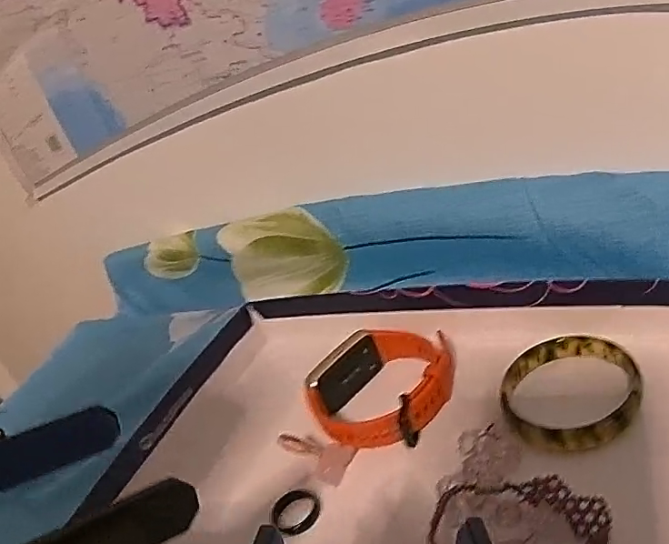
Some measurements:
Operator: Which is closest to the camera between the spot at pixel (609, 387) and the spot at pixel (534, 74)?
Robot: The spot at pixel (609, 387)
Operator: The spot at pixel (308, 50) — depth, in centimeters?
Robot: 35.1 centimeters
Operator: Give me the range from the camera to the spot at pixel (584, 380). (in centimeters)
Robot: 22.0 centimeters
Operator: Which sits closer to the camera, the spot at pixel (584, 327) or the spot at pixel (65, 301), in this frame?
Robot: The spot at pixel (584, 327)
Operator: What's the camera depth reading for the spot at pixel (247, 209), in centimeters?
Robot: 46.4 centimeters
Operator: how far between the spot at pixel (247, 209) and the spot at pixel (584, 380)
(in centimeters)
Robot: 31.9 centimeters
